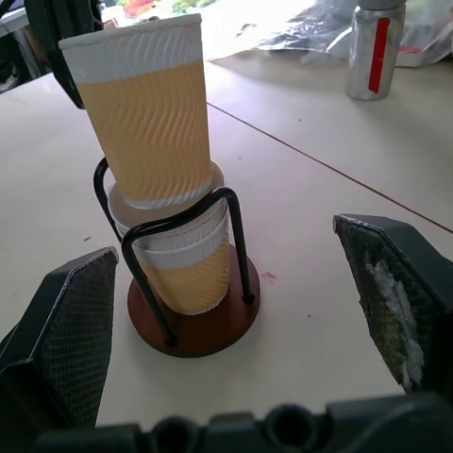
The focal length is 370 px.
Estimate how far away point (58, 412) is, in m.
0.064
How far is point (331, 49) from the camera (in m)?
0.483
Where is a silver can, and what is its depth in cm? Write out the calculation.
Location: (372, 49)
Edges: (350, 47), (398, 51)
Size in pixels = √((398 − 350)² + (51 − 47)²) = 48 px
Physical size ≈ 5.1 cm
Depth = focal length × physical size / size in pixels = 370 × 5.1 / 48 = 39.3 cm
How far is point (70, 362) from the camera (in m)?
0.069
